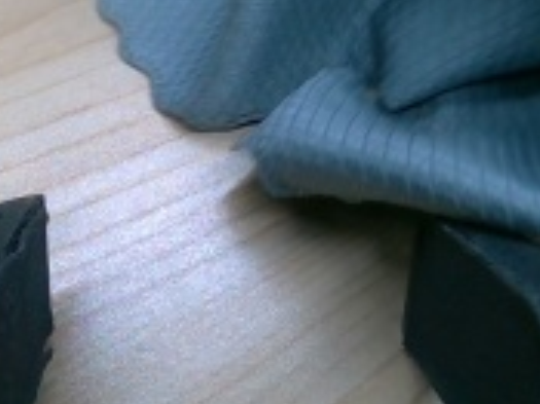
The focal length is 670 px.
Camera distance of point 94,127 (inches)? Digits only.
4.8
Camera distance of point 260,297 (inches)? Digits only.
4.3
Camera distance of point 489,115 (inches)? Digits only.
4.1
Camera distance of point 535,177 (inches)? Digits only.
3.7
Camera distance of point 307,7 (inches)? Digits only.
4.0
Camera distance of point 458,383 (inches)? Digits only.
3.3
